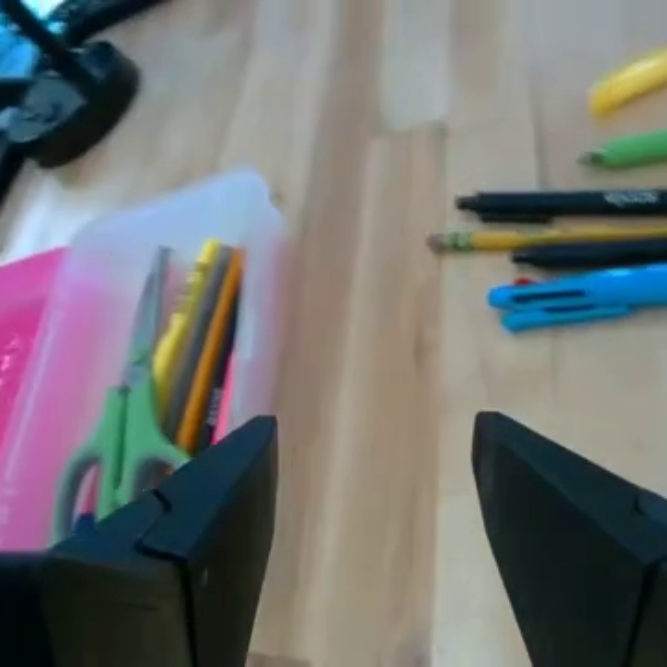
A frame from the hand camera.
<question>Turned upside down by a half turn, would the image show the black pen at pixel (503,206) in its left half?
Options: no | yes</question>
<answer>yes</answer>
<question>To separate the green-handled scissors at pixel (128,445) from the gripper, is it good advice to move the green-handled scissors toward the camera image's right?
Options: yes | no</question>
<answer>no</answer>
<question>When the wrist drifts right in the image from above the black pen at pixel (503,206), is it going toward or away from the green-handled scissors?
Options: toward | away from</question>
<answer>away from</answer>
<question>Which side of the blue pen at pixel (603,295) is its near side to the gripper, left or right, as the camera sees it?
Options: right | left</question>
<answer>left</answer>
